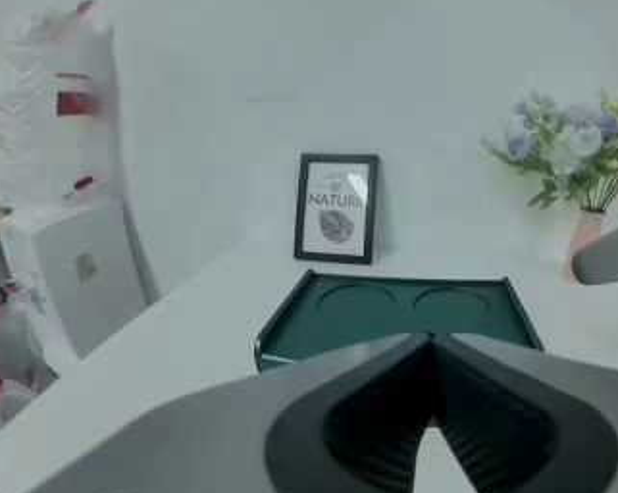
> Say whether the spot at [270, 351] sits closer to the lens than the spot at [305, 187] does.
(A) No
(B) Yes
B
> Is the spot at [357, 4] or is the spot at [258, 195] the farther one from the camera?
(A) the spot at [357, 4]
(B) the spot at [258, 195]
B
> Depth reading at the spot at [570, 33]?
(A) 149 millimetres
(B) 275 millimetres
B
